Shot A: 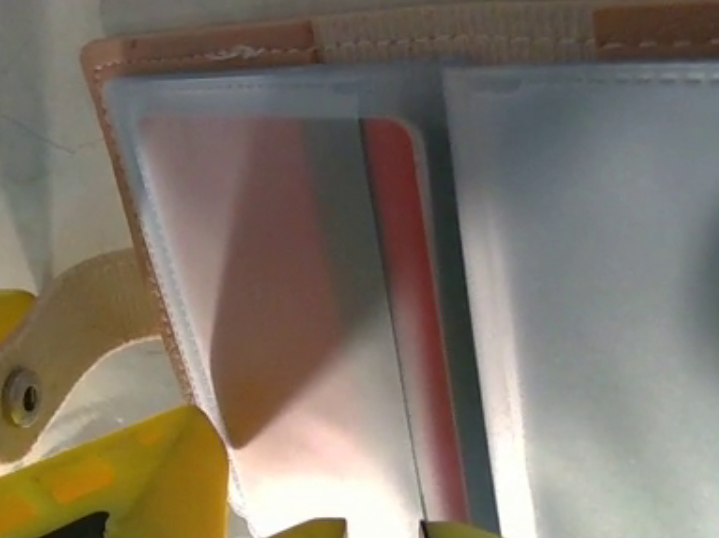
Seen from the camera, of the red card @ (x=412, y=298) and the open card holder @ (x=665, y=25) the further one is the red card.
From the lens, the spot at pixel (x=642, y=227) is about 7 cm away.
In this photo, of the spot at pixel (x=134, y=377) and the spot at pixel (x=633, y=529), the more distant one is the spot at pixel (x=134, y=377).
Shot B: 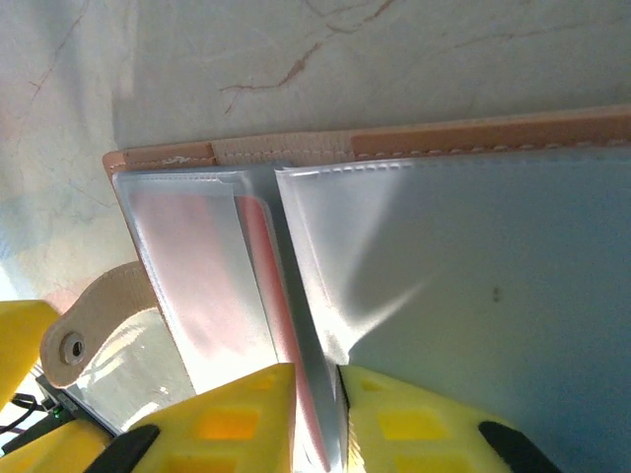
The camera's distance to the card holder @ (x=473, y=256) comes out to 6 cm.
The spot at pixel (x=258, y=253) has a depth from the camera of 9 cm.
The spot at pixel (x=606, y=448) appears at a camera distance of 6 cm.
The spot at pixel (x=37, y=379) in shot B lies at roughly 46 cm from the camera.
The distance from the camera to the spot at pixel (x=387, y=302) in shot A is 10 cm.
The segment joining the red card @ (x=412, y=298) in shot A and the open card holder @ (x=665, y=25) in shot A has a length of 4 cm.
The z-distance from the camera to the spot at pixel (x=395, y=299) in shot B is 7 cm.
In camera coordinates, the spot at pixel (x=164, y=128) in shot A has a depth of 11 cm.
